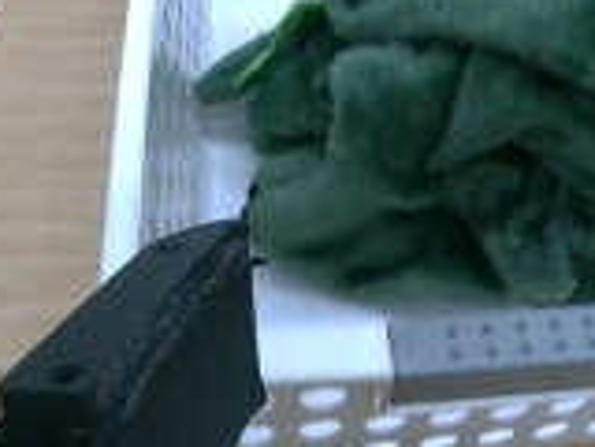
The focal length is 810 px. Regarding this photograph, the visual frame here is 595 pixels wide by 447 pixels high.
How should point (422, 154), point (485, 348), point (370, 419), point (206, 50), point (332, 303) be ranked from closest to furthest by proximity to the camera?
point (485, 348)
point (370, 419)
point (422, 154)
point (332, 303)
point (206, 50)

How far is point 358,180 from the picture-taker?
0.202 metres

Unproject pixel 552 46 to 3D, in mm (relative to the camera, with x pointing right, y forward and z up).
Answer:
(60, 182, 42)

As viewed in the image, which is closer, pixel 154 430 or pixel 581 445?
pixel 154 430

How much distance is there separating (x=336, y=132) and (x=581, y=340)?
86 mm

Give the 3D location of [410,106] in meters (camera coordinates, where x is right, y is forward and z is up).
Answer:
(0.028, 0.196, 0.029)

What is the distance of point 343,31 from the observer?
230 millimetres

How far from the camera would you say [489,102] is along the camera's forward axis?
189 millimetres

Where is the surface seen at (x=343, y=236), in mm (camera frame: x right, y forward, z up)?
(13, 223, -4)

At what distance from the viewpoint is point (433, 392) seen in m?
0.141

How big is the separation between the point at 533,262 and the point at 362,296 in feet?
0.162

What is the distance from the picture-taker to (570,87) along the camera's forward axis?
18.9cm

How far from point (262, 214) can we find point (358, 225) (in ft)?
0.084

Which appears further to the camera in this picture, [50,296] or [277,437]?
[50,296]

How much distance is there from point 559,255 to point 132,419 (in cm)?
15.4

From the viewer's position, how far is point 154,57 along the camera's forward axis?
0.192 metres

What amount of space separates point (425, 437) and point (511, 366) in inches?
2.28

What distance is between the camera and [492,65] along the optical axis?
0.618 ft

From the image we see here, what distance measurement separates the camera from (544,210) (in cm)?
20.6

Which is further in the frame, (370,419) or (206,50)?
(206,50)

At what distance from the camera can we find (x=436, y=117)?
7.72 inches

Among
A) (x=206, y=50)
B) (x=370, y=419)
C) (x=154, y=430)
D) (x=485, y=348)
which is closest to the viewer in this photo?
(x=154, y=430)

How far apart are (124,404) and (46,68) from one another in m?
0.246
